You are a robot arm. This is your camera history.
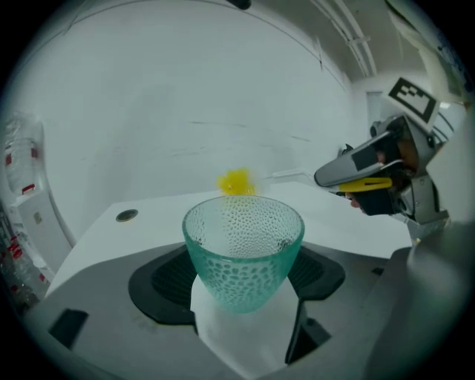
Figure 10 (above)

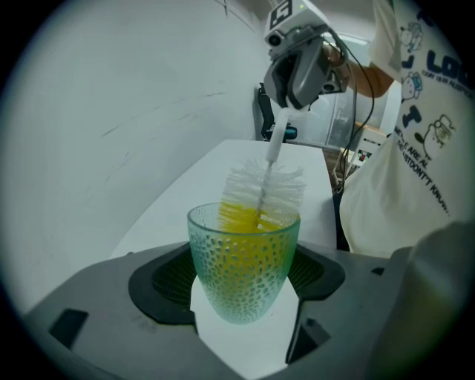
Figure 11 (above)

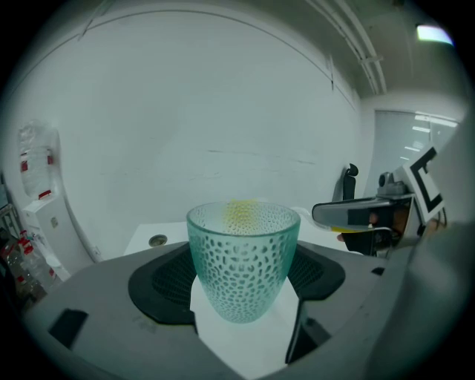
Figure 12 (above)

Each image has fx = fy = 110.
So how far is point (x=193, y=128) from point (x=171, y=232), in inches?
19.8

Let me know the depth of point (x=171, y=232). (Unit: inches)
14.4

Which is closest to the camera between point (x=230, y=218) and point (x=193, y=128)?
point (x=230, y=218)

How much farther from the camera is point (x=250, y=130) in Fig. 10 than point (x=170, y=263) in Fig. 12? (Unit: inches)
22.7

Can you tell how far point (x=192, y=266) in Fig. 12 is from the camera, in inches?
2.9

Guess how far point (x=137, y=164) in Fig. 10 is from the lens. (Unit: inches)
16.9

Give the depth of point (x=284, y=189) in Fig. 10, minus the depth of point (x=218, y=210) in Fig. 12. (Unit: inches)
15.5

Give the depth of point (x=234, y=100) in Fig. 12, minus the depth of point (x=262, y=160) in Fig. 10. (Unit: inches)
-7.0

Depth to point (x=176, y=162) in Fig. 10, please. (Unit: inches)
20.3

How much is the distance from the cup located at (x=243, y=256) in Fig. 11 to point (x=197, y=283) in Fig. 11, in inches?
8.8

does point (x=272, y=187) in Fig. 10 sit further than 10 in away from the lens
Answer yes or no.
Yes.

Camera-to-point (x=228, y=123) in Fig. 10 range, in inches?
22.1

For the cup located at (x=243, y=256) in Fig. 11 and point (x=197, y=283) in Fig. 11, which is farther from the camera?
point (x=197, y=283) in Fig. 11

